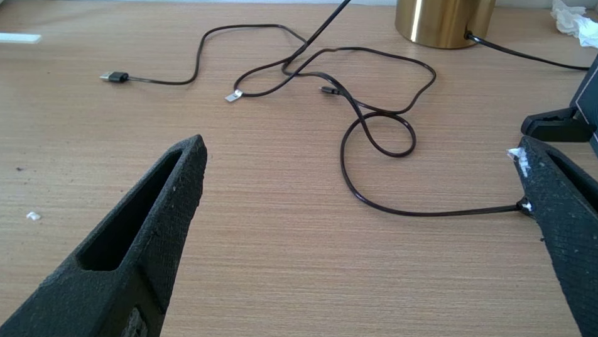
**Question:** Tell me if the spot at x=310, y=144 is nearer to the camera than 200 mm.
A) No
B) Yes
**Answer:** A) No

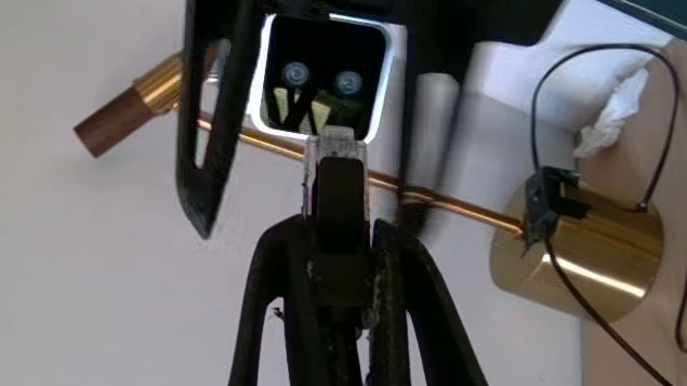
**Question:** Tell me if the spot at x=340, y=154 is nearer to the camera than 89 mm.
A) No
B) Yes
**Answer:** A) No

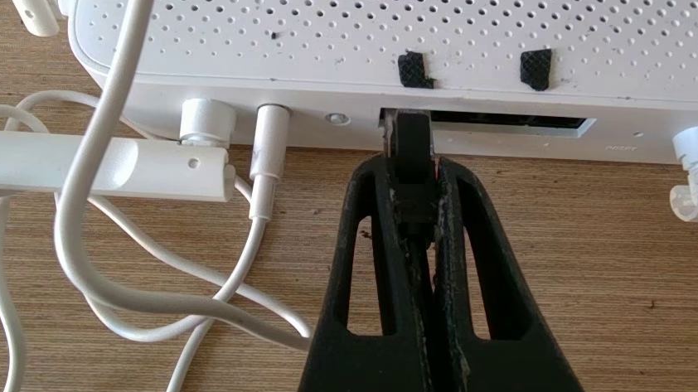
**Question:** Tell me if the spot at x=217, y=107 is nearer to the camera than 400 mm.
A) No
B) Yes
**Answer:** B) Yes

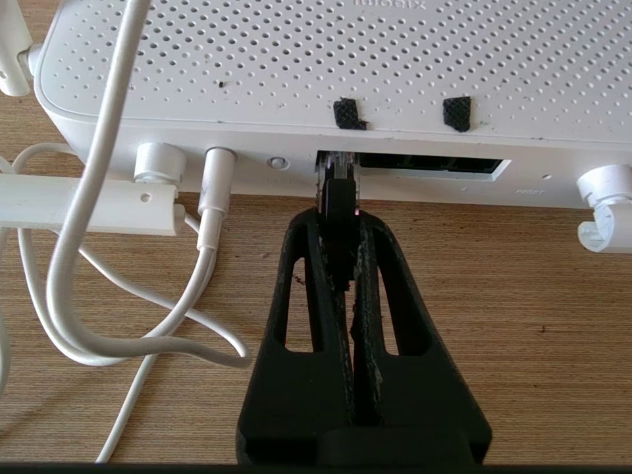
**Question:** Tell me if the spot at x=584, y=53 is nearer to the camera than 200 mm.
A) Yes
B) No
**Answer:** A) Yes

